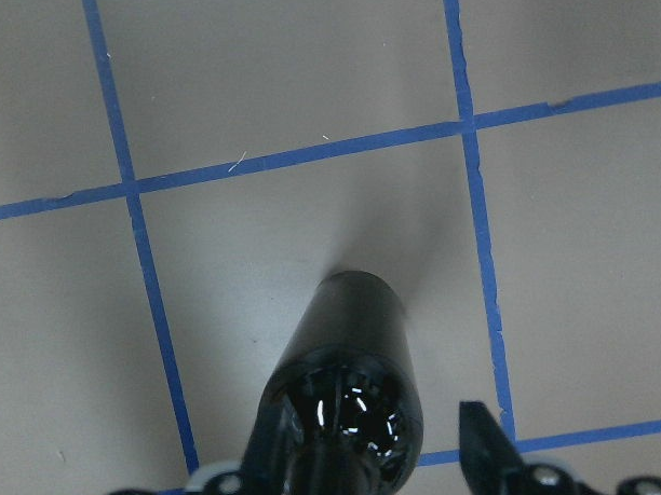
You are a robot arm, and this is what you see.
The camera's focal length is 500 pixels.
what depth is the surface at column 220, row 62 at
[inches]
Looks like 13.5 inches.

How far back from the lens is the surface at column 273, row 394? [inches]
Close to 7.9 inches.

Distance, the surface at column 315, row 189 to the surface at column 220, row 62? [inches]
4.3 inches or so.

Say the depth of the surface at column 638, row 193. [inches]
That's 13.3 inches.

